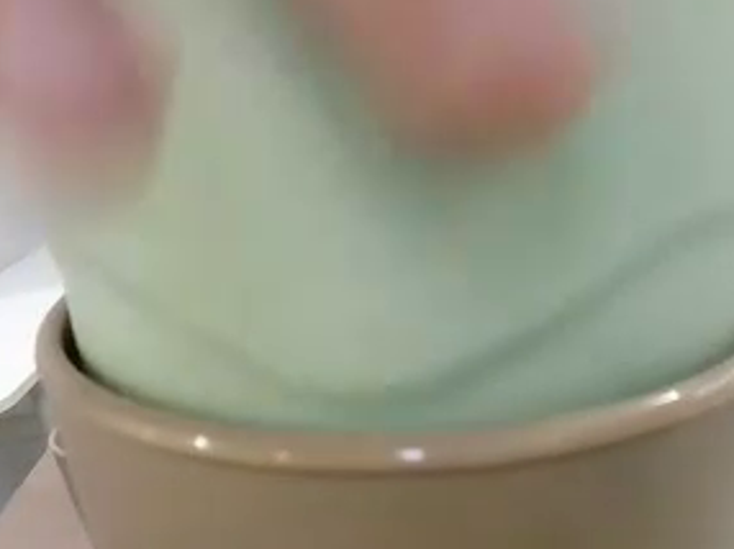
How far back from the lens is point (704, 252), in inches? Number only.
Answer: 2.9
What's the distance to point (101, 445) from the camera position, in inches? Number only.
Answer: 3.0
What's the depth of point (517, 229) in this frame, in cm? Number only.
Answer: 6.8
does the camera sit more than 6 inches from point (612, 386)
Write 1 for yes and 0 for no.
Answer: 0
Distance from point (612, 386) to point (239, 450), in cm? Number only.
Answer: 3.0
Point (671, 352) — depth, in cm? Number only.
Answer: 7.4
